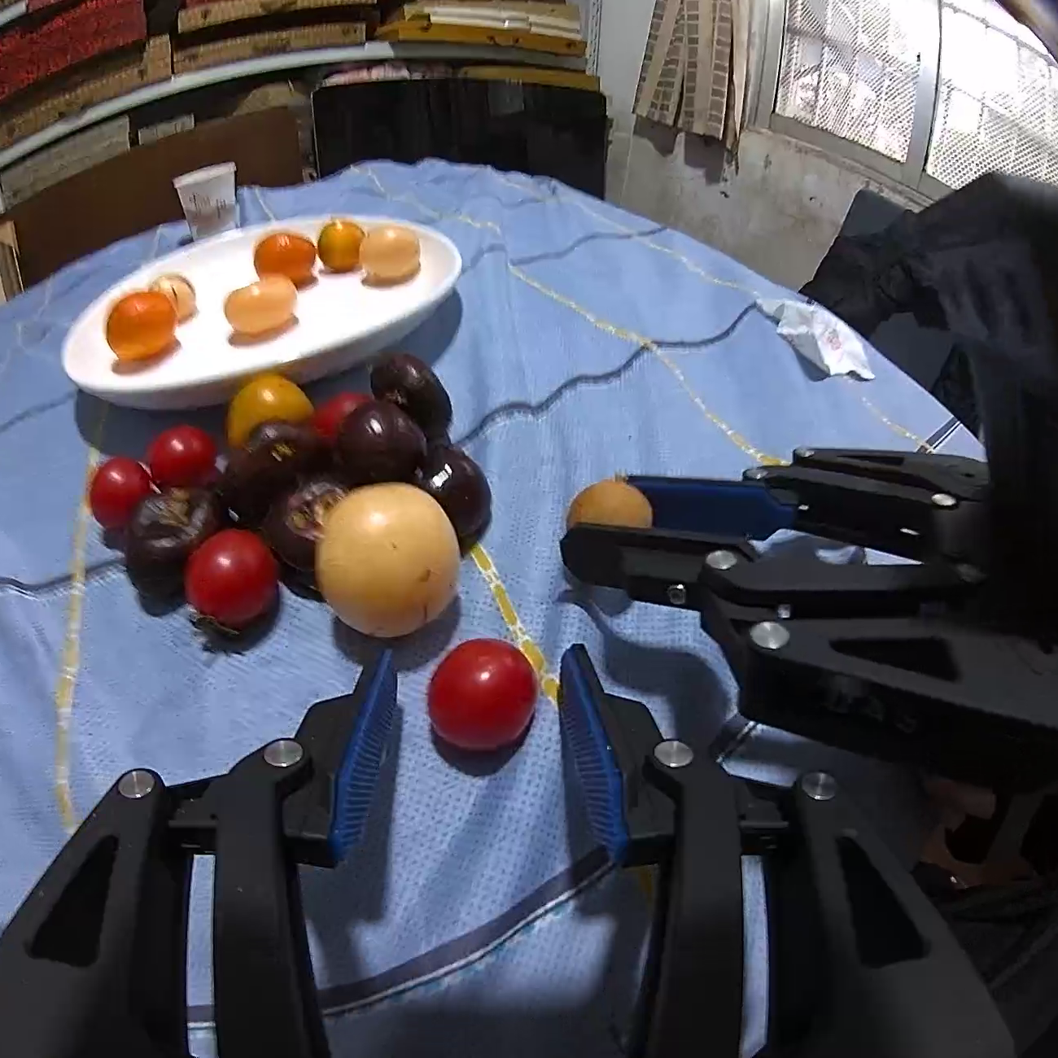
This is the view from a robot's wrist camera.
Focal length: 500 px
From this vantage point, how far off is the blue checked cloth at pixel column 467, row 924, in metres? Depth: 0.093 metres.
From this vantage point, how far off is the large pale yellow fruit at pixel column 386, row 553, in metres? Depth: 0.125 metres.
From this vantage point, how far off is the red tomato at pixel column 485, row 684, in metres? Depth: 0.113 metres.
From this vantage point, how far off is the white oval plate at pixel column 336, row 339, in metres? Depth: 0.197 metres.
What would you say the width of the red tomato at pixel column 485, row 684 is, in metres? 0.026 metres
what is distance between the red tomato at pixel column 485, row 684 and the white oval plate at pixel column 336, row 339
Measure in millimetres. About 158 millimetres.
